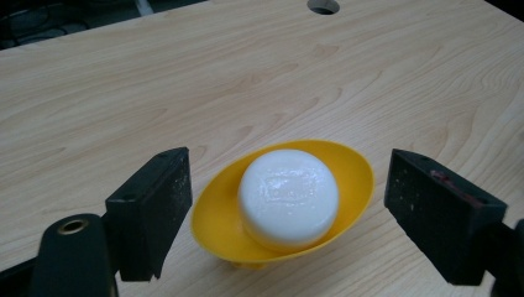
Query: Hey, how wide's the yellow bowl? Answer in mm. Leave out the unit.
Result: 75
